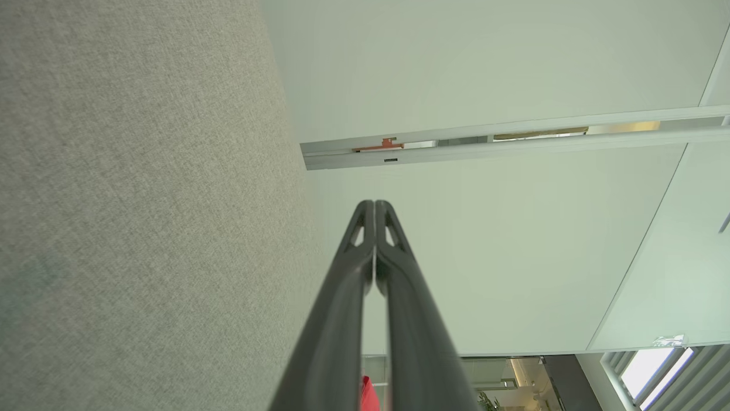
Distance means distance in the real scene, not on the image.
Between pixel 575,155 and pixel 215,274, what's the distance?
Approximately 86.7 cm.
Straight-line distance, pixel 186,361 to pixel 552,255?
Around 106.8 cm.
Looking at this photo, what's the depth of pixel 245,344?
Looks like 24.6 cm.
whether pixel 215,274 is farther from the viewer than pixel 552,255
Nope
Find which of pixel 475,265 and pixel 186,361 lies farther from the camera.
Pixel 475,265 lies farther out.
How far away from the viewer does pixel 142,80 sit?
Roughly 15.8 cm.
